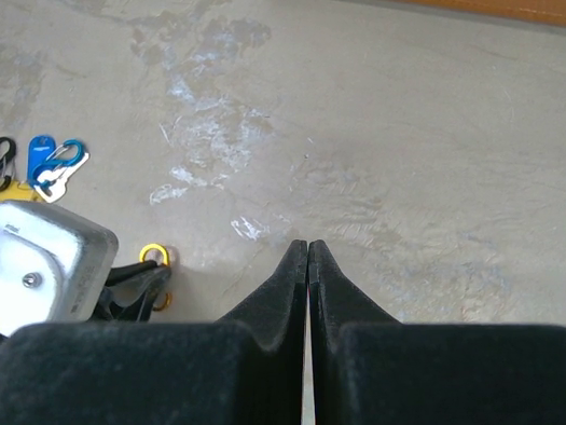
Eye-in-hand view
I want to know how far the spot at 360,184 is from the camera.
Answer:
31.3 centimeters from the camera.
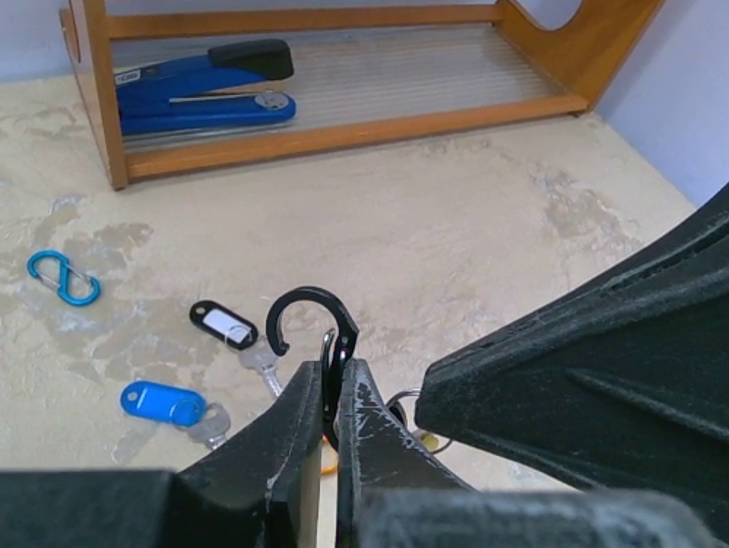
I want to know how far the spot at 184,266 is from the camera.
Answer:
39.4 centimeters from the camera.
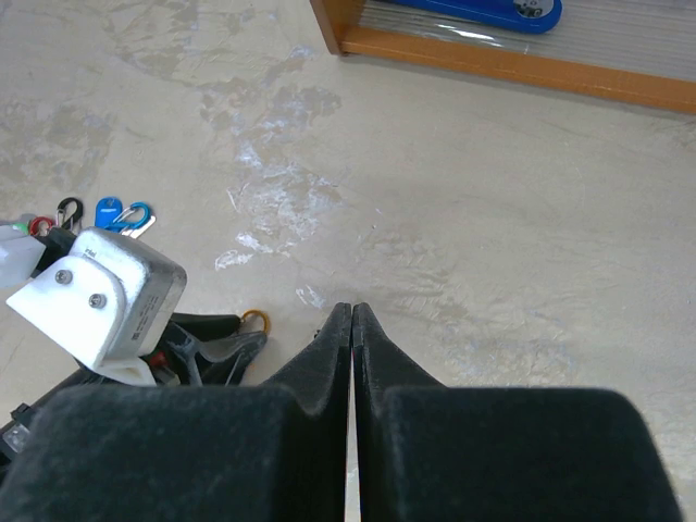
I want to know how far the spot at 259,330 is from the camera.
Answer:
33.3 centimeters from the camera.
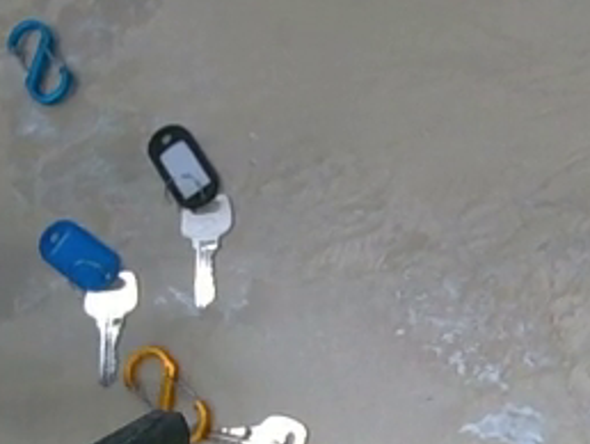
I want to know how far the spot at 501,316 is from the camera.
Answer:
35.6 centimeters from the camera.
